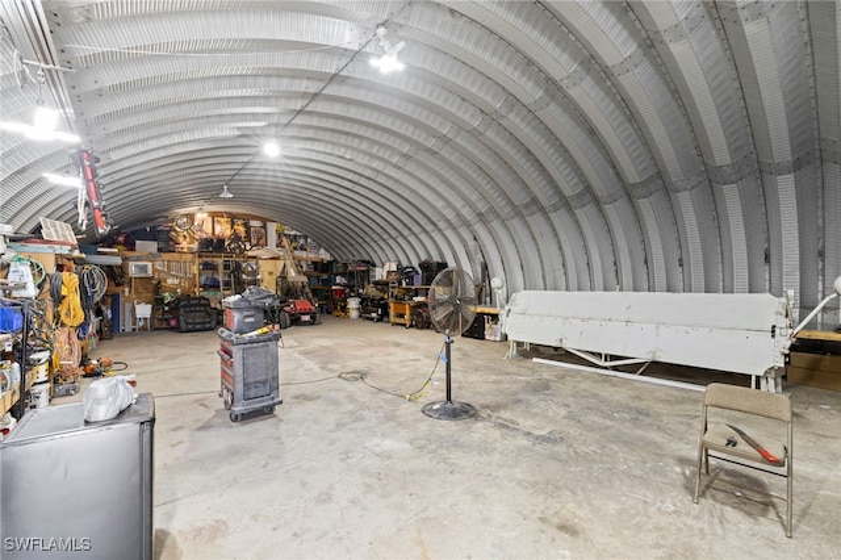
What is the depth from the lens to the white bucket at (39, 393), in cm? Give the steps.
Edge pixels: (40, 383), (40, 408)
Actual span parallel to the image plane ≈ 28.4 cm
Span in pixels = 408 - 383 = 25 px
Focal length ≈ 370 px
Distance = focal length * actual span / span in pixels = 370 * 28.4 / 25 = 420.3 cm
